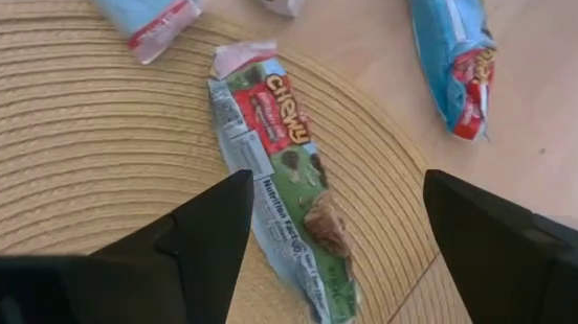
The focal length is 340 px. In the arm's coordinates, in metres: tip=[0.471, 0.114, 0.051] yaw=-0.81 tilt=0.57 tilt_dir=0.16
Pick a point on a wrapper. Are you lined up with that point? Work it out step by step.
Wrapper: at (267, 145)
Where the gripper would land: (304, 187)
Gap right in the image ≈ -0.015 m
Gap up in the image ≈ 0.016 m
Image right, in the arm's axes = (cos(yaw), sin(yaw)) = (cos(-0.81), sin(-0.81)) = (0.689, -0.724)
Image up, in the arm's axes = (-sin(yaw), cos(yaw)) = (0.724, 0.689)
Move = gap right × image right + gap up × image up = -0.015 × (0.689, -0.724) + 0.016 × (0.724, 0.689) = (0.001, 0.022) m
Goal = tip + move = (0.471, 0.114) + (0.001, 0.022) = (0.472, 0.136) m
Length of the move = √(0.001² + 0.022²) = 0.022 m
Lined up (within 0.02 m)? 0.022 ≥ 0.02, so no
